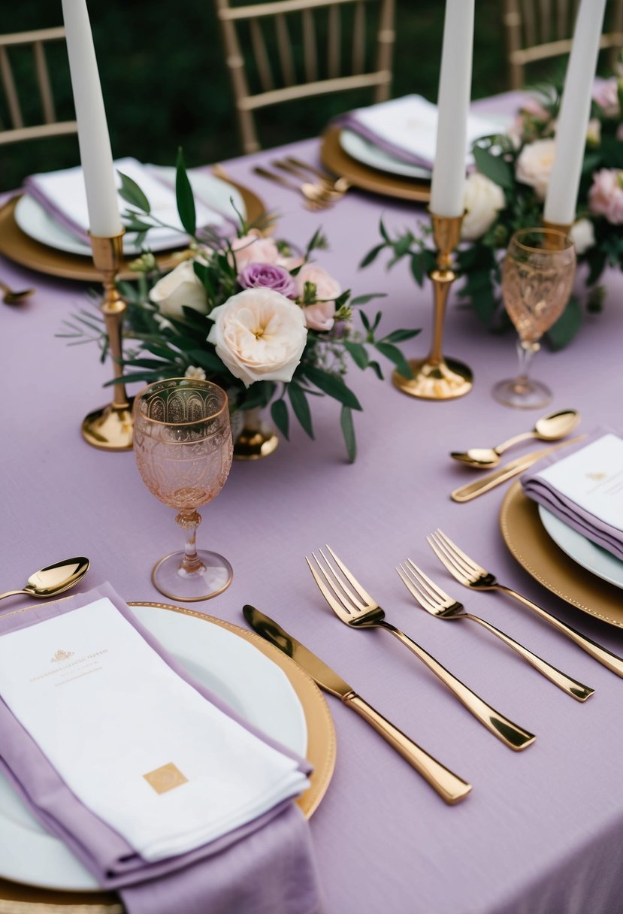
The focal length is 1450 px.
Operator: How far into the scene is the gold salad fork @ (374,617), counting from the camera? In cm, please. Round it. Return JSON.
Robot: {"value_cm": 101}
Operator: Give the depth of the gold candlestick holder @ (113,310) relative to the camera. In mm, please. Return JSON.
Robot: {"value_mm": 1159}
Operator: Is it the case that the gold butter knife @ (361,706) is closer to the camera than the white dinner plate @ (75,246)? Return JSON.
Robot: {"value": true}
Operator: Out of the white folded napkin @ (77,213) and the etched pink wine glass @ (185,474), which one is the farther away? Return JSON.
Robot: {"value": "white folded napkin"}
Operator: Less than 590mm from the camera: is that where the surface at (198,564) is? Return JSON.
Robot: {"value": false}
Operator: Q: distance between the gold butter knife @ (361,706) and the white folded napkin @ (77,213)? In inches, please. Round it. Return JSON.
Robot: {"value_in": 26}
